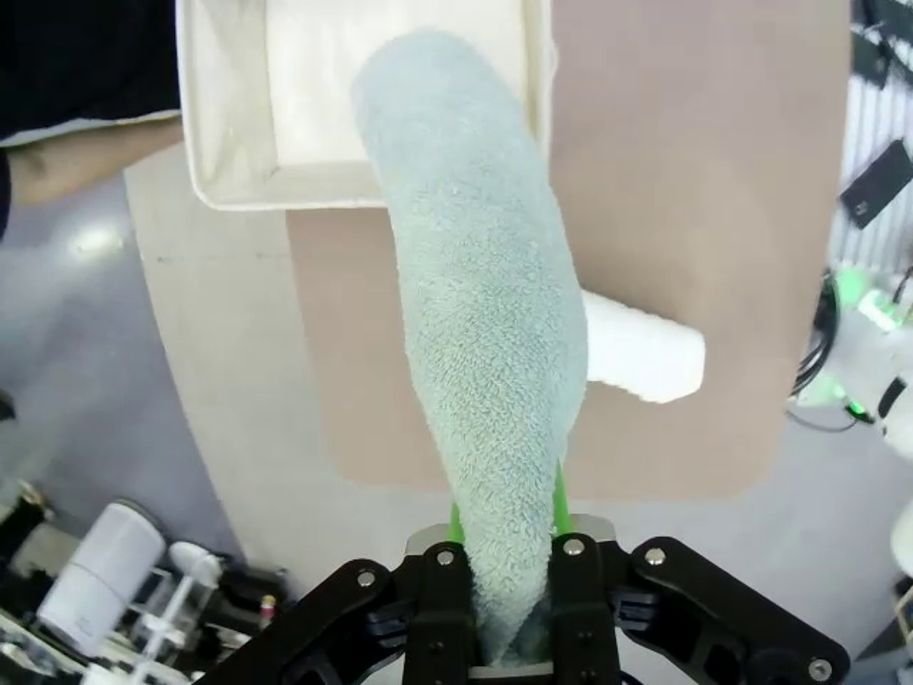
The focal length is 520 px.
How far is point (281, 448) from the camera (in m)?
1.928
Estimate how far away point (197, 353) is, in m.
1.751
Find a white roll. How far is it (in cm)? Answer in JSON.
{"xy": [648, 356], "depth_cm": 46.9}
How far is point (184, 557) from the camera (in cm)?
242.5
